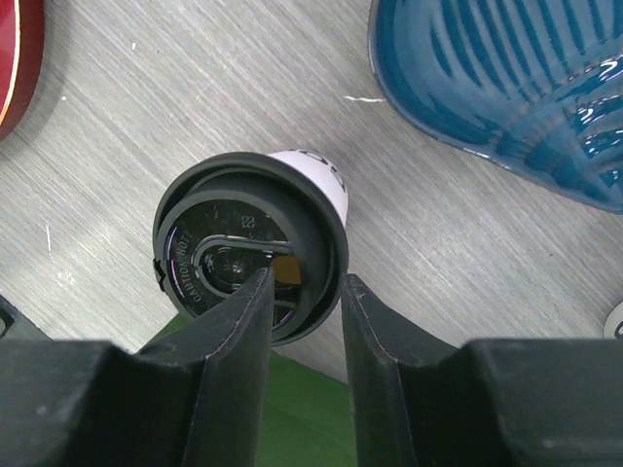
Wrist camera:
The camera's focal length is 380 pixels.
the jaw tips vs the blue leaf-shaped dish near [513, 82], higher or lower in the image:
lower
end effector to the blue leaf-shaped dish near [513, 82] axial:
0.107 meters
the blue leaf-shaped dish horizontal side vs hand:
right
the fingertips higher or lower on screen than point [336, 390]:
higher
